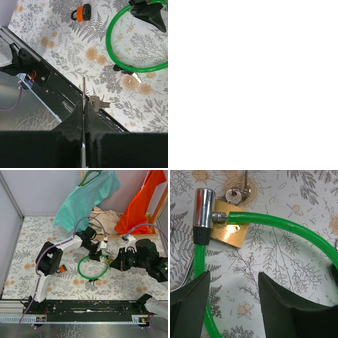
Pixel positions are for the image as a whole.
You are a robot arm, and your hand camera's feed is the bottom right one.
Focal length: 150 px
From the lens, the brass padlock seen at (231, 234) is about 177mm away.
